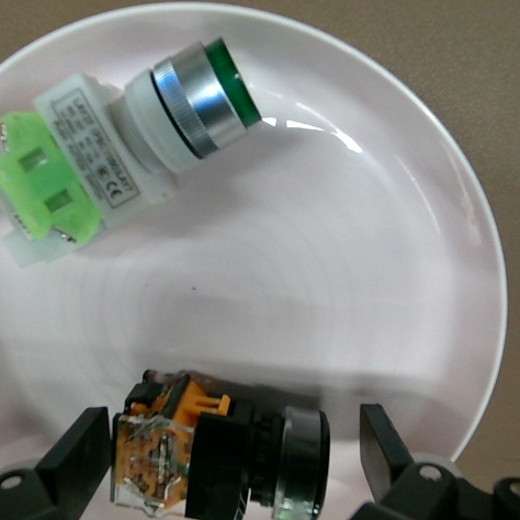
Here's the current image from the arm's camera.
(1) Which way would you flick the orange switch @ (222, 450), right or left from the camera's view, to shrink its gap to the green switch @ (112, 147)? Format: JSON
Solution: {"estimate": "left"}
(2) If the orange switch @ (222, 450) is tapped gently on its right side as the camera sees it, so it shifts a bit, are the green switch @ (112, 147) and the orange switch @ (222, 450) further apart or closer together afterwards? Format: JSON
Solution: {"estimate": "closer together"}
